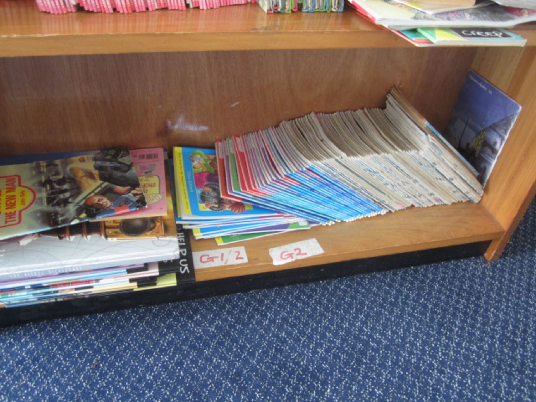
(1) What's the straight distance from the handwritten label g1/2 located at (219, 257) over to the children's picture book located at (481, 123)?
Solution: 536 mm.
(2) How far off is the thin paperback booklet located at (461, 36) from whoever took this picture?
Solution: 987 mm.
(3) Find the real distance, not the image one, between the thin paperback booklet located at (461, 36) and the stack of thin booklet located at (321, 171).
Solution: 317 mm.
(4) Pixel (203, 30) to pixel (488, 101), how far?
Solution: 588 mm.
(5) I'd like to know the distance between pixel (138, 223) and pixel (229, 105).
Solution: 264 mm.
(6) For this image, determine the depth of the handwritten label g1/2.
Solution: 1193 mm.
